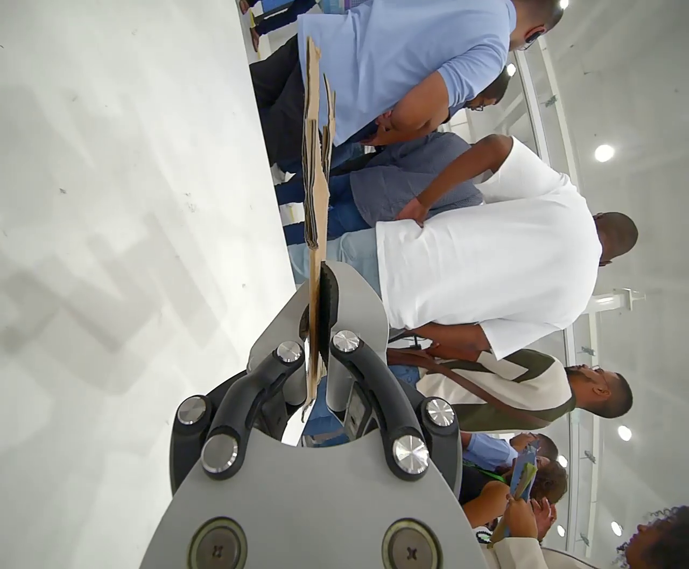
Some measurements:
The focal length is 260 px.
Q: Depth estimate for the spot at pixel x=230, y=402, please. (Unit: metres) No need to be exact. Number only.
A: 0.07
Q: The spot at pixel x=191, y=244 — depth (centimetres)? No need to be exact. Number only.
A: 30
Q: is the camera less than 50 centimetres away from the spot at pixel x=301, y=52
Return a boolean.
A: false
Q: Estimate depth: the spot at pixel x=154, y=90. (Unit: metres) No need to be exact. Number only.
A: 0.28
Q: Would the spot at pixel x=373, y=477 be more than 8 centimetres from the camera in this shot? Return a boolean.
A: false
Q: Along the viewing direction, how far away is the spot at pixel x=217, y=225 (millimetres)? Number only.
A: 357
